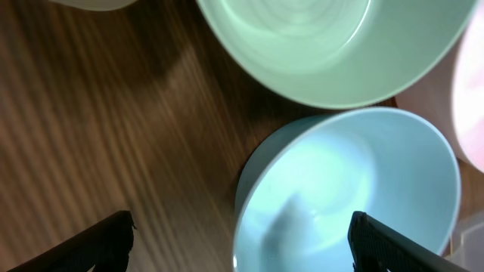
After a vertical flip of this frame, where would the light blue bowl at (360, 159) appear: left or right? right
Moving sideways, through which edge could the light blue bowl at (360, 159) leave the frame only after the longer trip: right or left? left
